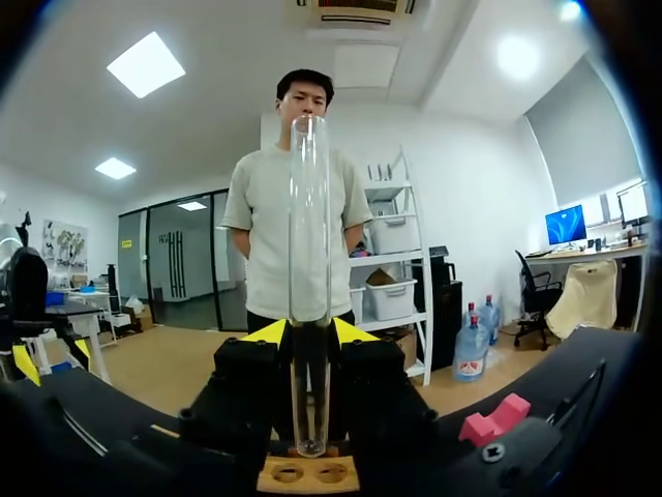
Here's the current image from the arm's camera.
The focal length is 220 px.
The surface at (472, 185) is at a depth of 1.77 metres.
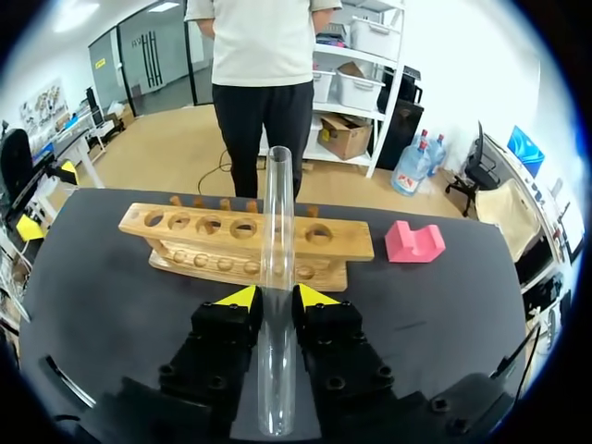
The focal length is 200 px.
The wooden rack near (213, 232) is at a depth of 0.15 metres.
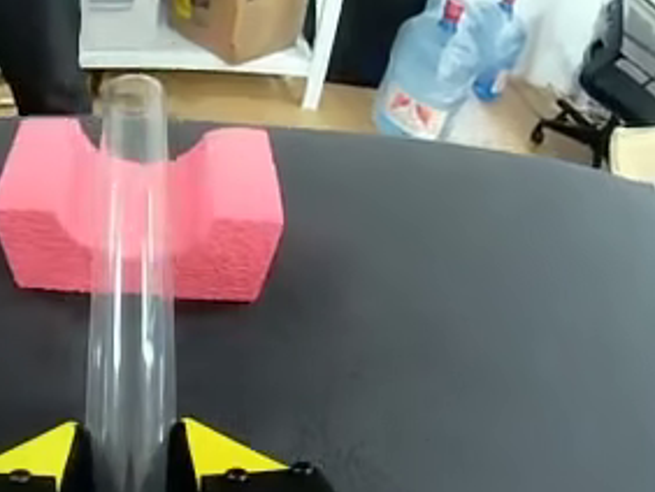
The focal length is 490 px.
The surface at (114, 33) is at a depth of 1.19 metres.
